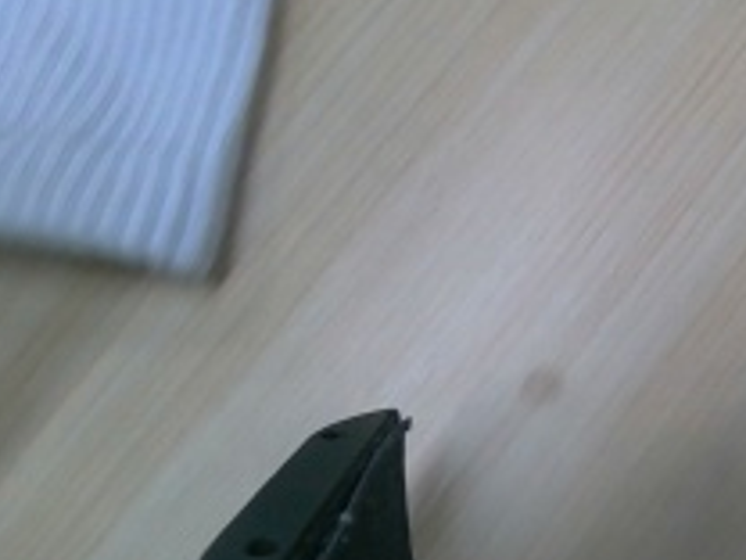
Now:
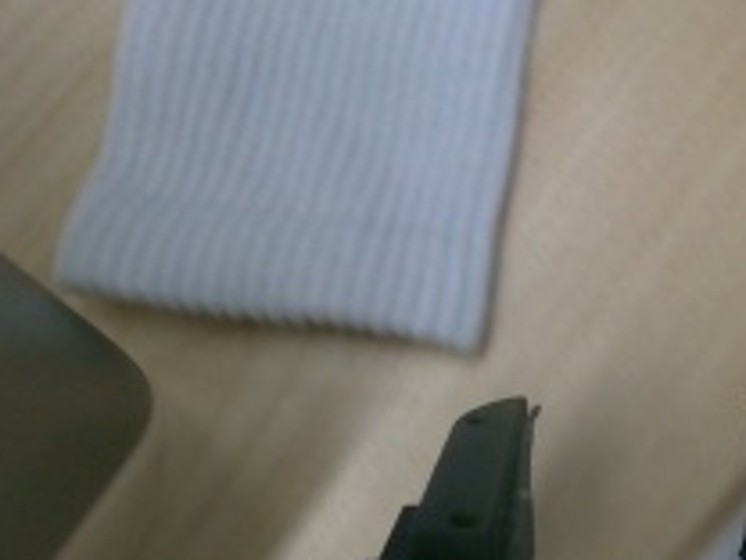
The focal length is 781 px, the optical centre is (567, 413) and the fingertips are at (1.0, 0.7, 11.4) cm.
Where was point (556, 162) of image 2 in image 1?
[305, 75]
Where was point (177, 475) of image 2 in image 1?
out of view
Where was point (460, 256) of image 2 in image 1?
[185, 170]
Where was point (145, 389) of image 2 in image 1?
out of view
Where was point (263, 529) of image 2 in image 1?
out of view
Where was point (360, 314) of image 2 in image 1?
[55, 231]
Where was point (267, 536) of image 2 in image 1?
out of view
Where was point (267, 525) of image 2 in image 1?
out of view
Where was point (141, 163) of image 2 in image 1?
out of view
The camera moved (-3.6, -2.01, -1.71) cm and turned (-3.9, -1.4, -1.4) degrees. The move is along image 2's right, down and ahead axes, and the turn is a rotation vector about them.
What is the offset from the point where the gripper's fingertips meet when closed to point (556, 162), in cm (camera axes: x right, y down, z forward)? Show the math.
In image 1: (305, 75)
Lens distortion: small
Corrected for the turn = (305, 75) rotated by (3.9, 1.4, 1.4) degrees = (327, 7)
Disparity in x = 327 - 556 = -229 px
Pixels from centre = 327 - 567 = -240 px
Depth = (focal length * move right - pixels from centre * move ahead) / disparity = (781 * (-3.6) - (-240) * (-1.71)) / (-229) = (-2811.6 - 410.4) / (-229) = -3222 / (-229) = 14.1 cm
Right of the camera = (x - centre x) * depth / focal length = (556 - 567) * 14.1 / 781 = -0.2 cm
Down from the camera = (y - centre y) * depth / focal length = (162 - 413) * 14.1 / 781 = -4.5 cm
Offset = (right, down, depth) - fingertips = (-0.2, -4.5, 14.1) - (1.0, 0.7, 11.4) = (-1.2, -5.2, 2.7) cm
Between the fingers? no
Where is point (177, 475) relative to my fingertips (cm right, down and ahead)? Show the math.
In image 1: out of view, so can't triangulate
Estimated depth ≈ 13.4 cm
Right of the camera = (x - centre x) * depth / focal length = (177 - 567) * 13.4 / 781 = -6.7 cm
Down from the camera = (y - centre y) * depth / focal length = (475 - 413) * 13.4 / 781 = 1.1 cm
Offset = (right, down, depth) - fingertips = (-6.7, 1.1, 13.4) - (1.0, 0.7, 11.4) = (-7.7, 0.4, 2.0) cm
Between the fingers? no
